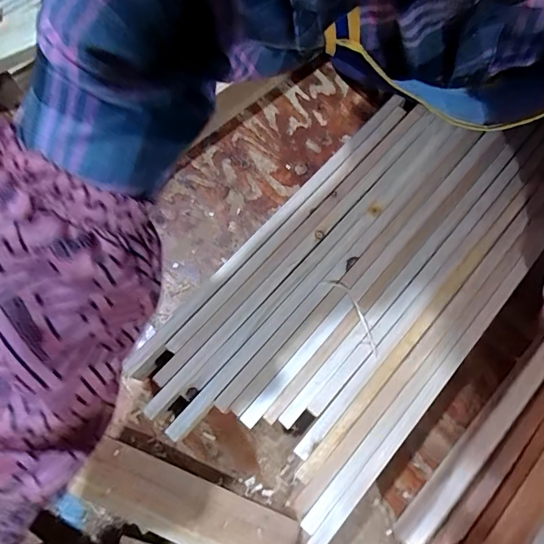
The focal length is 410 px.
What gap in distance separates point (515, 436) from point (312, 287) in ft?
0.81

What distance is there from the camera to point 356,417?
0.41 metres

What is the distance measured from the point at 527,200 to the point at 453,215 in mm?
92

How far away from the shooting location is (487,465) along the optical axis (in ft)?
1.29

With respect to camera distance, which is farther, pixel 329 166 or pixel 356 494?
pixel 329 166

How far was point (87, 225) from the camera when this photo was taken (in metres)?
0.23

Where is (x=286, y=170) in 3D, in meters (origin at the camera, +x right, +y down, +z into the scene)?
(0.020, -0.141, 0.571)

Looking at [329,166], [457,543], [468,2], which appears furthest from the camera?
[329,166]

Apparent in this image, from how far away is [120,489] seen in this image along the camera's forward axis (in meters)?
0.41

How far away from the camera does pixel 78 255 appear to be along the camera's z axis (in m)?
0.22

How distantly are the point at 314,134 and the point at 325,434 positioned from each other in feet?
1.32

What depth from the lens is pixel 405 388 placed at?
420mm

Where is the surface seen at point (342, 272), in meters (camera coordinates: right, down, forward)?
(0.078, 0.000, 0.459)

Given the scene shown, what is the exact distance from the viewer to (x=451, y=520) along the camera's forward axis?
1.245 feet

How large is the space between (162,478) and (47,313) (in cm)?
27.0

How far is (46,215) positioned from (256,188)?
0.36 metres

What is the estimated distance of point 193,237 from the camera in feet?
1.75

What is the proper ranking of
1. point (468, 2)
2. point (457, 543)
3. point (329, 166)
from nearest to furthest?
point (468, 2)
point (457, 543)
point (329, 166)

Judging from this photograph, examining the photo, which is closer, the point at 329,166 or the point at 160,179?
the point at 160,179

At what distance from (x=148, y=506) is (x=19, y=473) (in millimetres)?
185

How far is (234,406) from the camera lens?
1.360ft

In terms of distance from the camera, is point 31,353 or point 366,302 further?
point 366,302

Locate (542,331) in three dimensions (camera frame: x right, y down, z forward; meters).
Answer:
(0.302, 0.066, 0.458)
